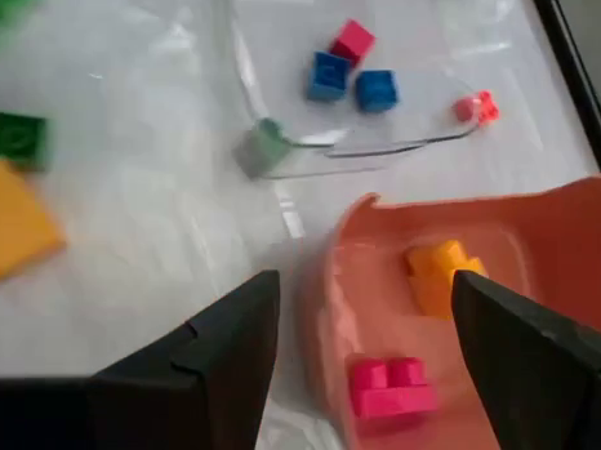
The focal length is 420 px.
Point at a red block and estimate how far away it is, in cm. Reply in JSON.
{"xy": [350, 43], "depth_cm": 36.0}
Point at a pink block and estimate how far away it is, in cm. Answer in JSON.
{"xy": [395, 379], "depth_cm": 34.2}
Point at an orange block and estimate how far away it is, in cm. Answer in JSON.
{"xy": [444, 272], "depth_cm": 34.1}
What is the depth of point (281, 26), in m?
0.374
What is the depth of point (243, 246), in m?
0.329
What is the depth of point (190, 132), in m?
0.330
